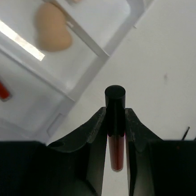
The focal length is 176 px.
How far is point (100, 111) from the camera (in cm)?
13.2
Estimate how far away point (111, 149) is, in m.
0.150
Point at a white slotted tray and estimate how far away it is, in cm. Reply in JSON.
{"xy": [90, 49], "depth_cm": 26.6}
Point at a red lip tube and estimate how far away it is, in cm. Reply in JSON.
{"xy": [115, 149], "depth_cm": 14.8}
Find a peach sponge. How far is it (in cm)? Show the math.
Position in the image: (51, 27)
Endpoints: (41, 4), (58, 51)
Apparent size = sqrt((58 - 41)**2 + (51 - 4)**2) = 50 px
Physical size ~ 5.6 cm
Distance from the camera = focal length * physical size / apparent size = 176 * 5.6 / 50 = 19.7 cm
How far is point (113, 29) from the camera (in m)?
0.282
